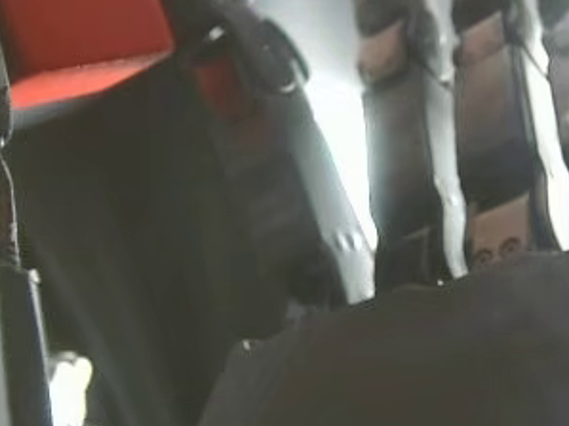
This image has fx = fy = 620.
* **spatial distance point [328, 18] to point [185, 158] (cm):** 32
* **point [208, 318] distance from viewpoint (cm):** 81
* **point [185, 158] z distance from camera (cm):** 77
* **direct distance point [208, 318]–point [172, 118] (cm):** 25
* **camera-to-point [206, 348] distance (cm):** 81
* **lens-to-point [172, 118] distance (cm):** 76
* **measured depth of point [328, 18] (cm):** 50
